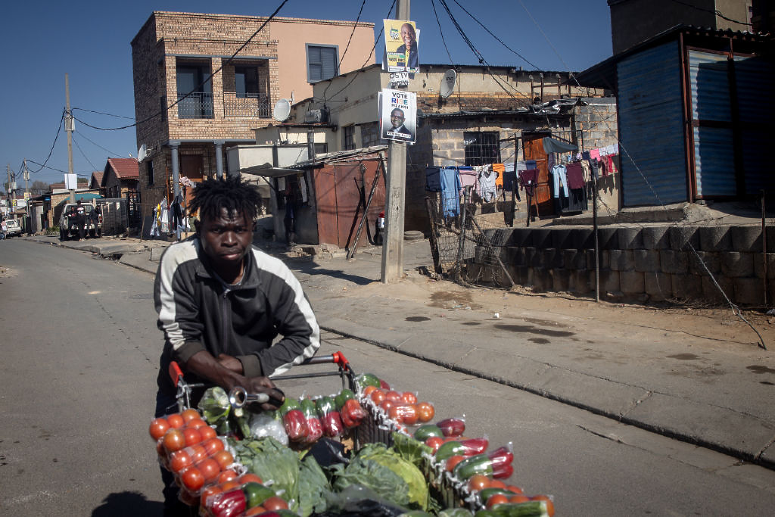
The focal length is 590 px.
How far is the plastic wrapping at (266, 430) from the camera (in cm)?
249.2
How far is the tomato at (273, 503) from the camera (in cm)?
195.2
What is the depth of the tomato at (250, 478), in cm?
204.3
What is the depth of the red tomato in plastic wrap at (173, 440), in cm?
214.8
